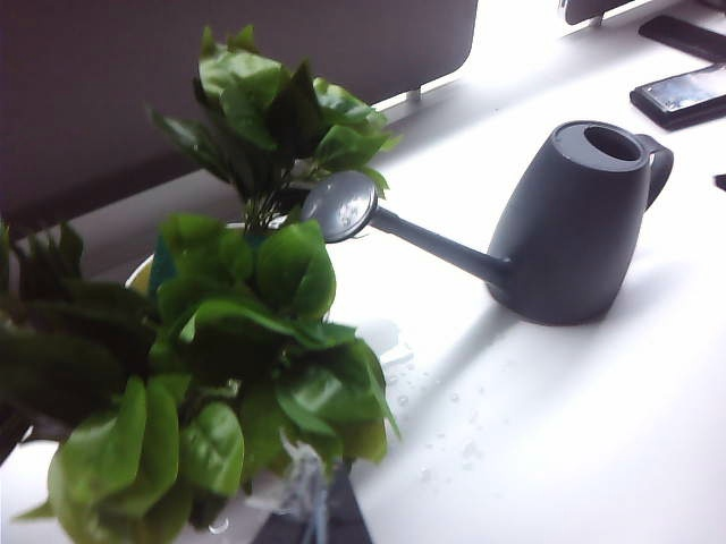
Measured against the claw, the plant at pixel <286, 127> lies left.
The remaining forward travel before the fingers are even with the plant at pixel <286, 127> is 30.9cm.
